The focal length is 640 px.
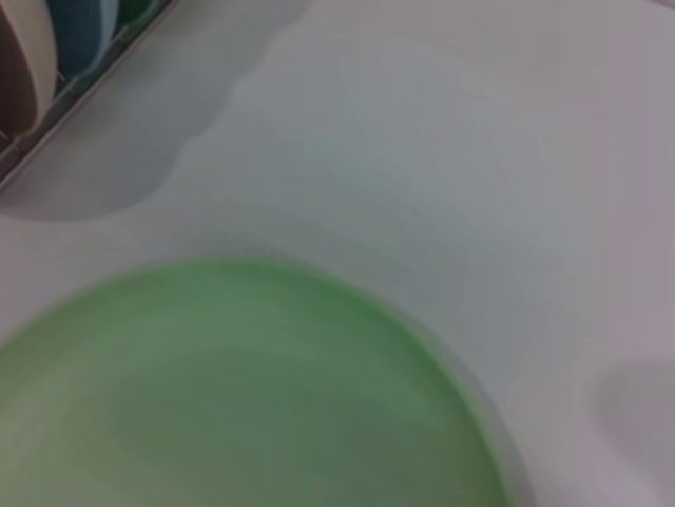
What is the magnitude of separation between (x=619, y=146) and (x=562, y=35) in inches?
2.84

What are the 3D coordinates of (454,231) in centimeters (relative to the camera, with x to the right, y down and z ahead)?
(5.1, -1.1, 29.8)

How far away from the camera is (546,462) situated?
255 millimetres

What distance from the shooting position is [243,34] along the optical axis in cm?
34.9

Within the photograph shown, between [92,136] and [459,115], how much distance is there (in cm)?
18.5

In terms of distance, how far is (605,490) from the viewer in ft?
0.820

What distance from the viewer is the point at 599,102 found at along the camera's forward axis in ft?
1.070

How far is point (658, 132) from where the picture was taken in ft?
1.046

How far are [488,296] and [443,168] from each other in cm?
6.9

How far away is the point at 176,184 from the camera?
310 millimetres

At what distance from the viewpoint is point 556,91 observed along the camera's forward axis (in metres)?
0.330

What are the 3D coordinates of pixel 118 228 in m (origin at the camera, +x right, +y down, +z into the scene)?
(-0.106, -0.012, 0.300)

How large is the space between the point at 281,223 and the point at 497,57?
147 millimetres

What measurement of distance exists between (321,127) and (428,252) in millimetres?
86

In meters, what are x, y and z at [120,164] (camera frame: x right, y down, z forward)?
(-0.110, -0.045, 0.316)

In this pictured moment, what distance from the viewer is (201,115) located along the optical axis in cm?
32.7

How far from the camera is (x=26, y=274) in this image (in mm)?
290

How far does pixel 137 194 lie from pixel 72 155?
0.042 meters
